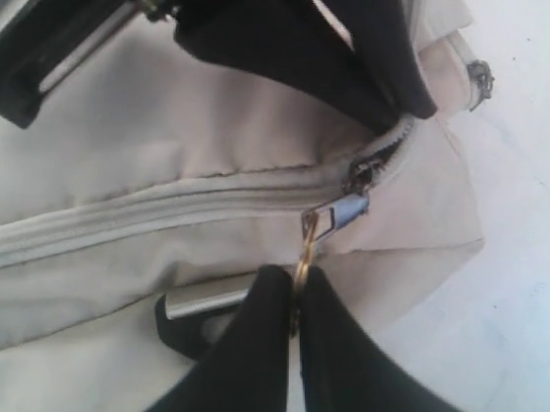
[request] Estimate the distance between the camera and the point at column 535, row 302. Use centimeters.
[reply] 41.3
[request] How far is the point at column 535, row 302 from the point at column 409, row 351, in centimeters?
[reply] 12.1
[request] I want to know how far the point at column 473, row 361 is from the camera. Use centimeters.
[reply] 40.0
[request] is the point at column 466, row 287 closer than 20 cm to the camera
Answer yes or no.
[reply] No
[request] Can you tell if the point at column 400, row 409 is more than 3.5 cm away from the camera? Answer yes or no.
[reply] Yes
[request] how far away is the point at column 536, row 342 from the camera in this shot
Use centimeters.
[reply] 41.3
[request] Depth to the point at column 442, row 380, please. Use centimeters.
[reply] 39.4
